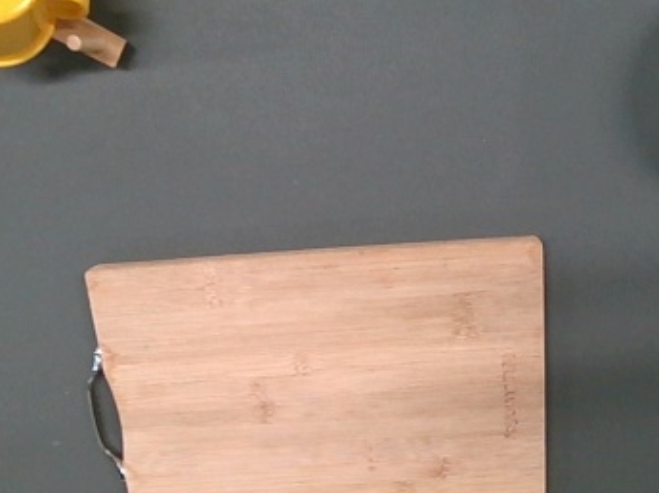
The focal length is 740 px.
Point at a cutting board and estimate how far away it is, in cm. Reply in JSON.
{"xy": [319, 392], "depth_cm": 55.8}
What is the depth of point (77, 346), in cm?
56.2
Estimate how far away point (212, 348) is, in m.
0.550
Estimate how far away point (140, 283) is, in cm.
53.5
